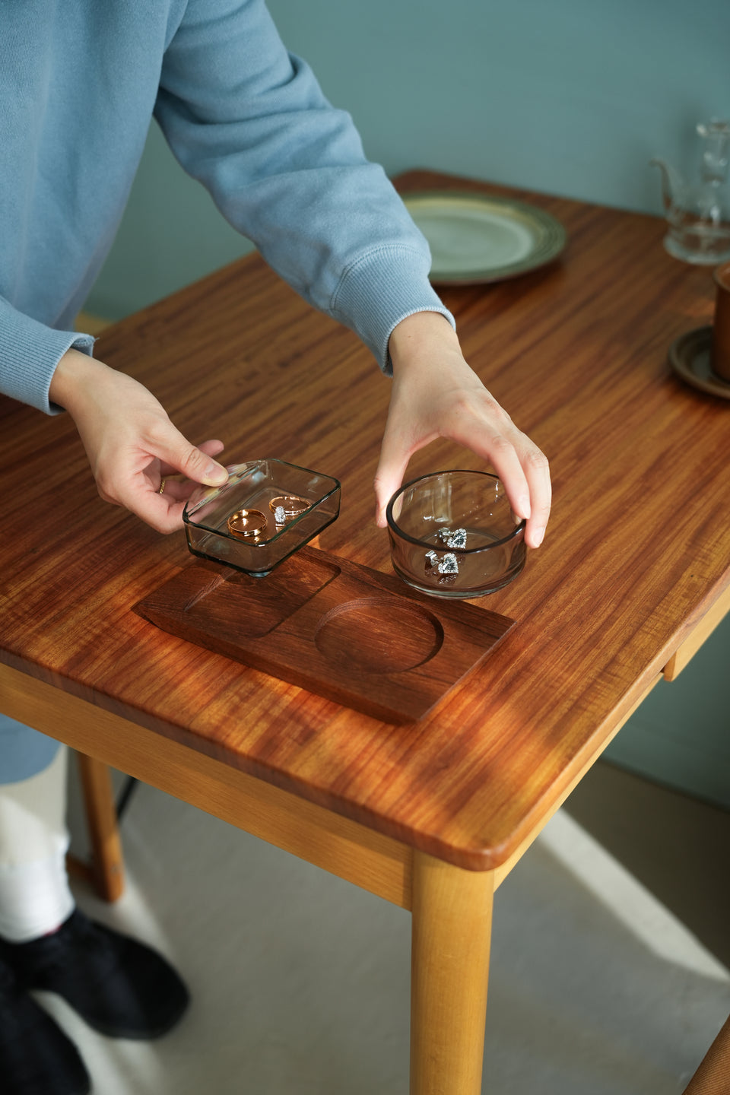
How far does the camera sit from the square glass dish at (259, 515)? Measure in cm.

The camera is 104.0 cm from the square glass dish at (259, 515).

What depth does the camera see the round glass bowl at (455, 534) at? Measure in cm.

About 104.9 cm.

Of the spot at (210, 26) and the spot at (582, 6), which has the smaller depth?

I'd say the spot at (210, 26).

